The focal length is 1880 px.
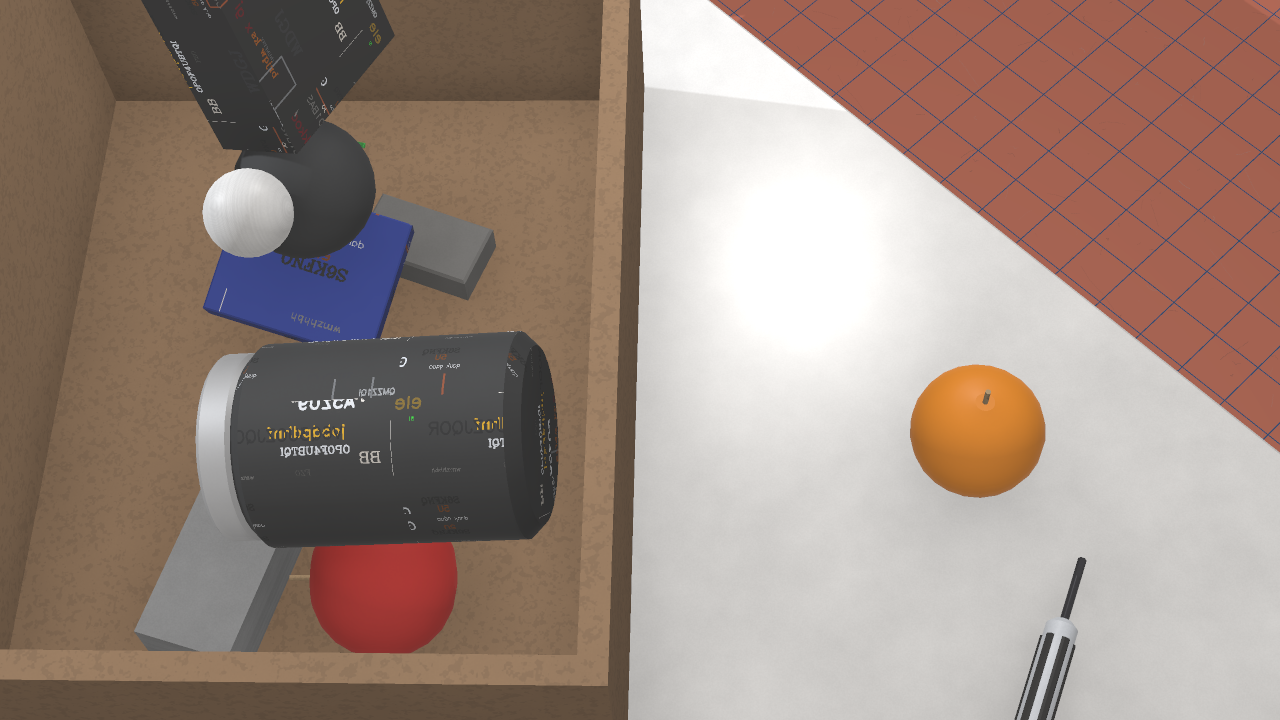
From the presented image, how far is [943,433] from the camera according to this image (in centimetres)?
85.9

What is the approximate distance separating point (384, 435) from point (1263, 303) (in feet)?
3.764

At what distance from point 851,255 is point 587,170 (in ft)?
0.482

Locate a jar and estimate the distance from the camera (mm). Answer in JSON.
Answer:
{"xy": [380, 441], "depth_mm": 752}

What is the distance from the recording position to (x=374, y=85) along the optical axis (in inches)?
39.70

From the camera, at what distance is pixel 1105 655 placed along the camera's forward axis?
0.858m

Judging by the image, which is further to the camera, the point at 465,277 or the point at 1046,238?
the point at 1046,238

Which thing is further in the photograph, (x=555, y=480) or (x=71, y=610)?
(x=71, y=610)

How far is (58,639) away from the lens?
874 millimetres

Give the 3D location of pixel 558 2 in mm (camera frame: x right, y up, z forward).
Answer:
(-41, 180, 945)

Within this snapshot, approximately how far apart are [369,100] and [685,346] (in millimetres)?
230

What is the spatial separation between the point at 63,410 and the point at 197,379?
0.067 m

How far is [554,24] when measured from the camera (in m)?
0.960

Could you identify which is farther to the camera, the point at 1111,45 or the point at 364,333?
the point at 1111,45

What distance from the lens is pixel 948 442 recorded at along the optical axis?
0.858 metres

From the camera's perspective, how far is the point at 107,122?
3.317 feet

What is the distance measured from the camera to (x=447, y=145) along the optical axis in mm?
1004

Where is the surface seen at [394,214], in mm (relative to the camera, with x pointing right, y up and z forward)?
(-126, 75, 962)
